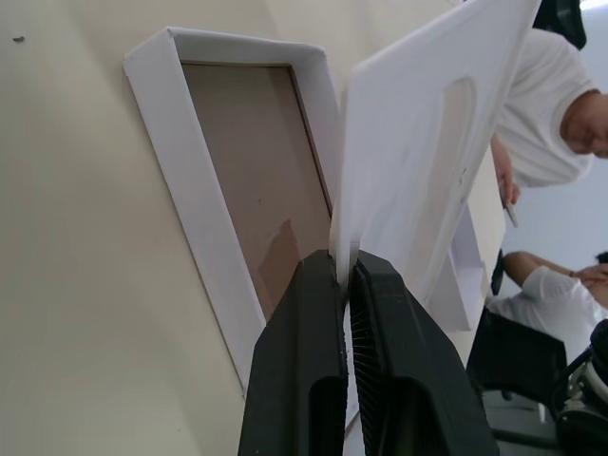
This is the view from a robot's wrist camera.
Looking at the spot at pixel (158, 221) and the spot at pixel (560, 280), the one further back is the spot at pixel (560, 280).
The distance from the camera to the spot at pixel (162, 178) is 12 centimetres.
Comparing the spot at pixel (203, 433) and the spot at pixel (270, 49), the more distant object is the spot at pixel (270, 49).
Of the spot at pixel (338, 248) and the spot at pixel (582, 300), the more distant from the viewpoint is the spot at pixel (582, 300).
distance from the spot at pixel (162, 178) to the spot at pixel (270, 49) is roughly 7 centimetres
